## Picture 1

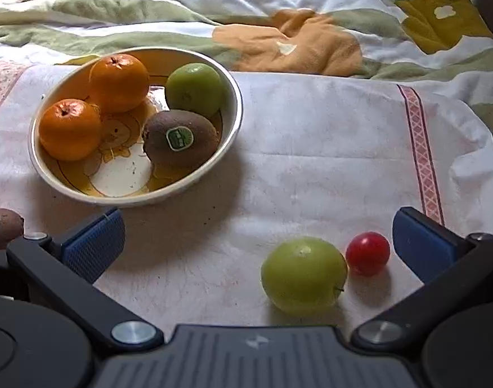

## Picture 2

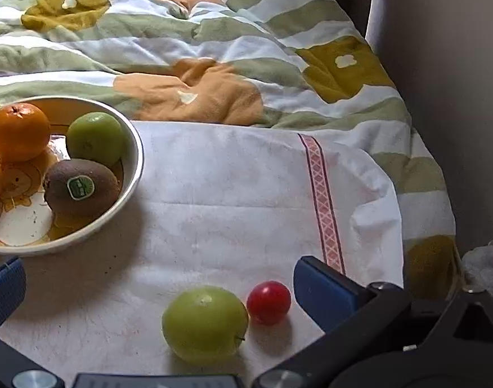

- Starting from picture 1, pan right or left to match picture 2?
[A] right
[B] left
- A
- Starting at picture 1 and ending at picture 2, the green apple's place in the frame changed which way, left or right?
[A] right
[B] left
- B
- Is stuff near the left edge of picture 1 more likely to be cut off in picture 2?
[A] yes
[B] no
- A
